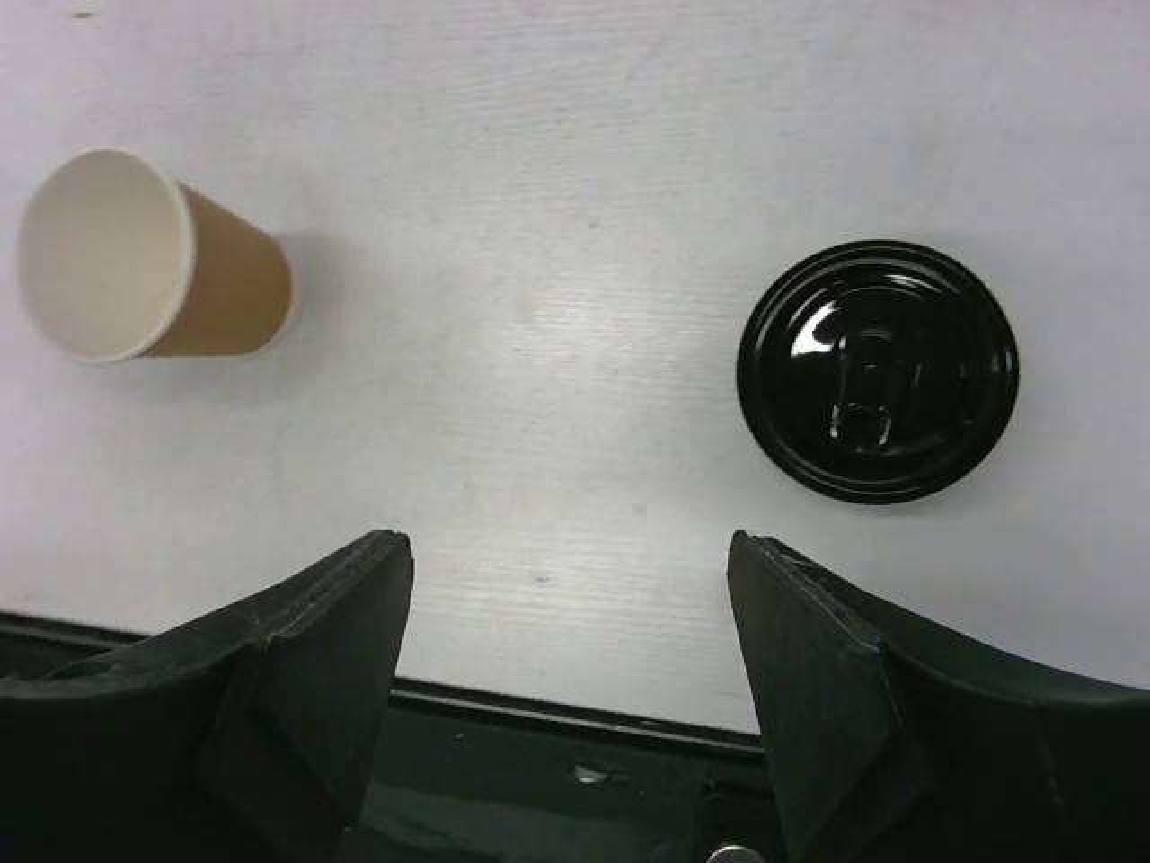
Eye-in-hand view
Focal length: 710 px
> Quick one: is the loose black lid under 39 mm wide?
Nope
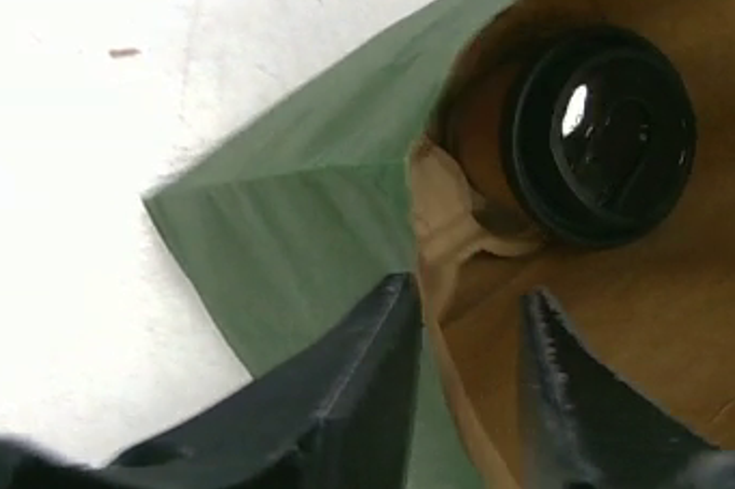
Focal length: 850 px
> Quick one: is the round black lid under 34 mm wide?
Nope
